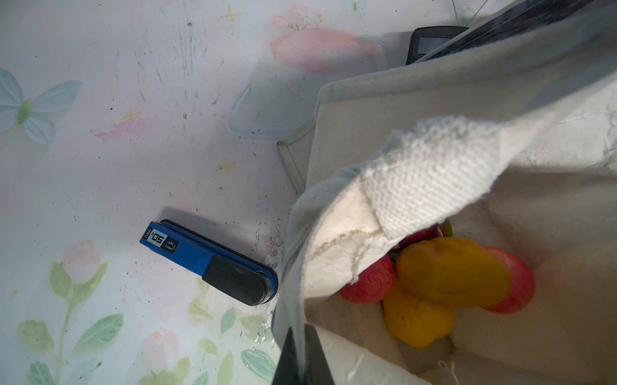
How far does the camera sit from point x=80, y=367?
about 8.9 inches

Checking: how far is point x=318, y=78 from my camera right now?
about 12.3 inches

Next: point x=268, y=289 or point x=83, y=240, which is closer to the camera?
point x=268, y=289

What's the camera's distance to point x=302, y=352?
about 2.6 inches

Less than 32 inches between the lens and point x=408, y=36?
yes

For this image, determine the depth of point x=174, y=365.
about 9.3 inches

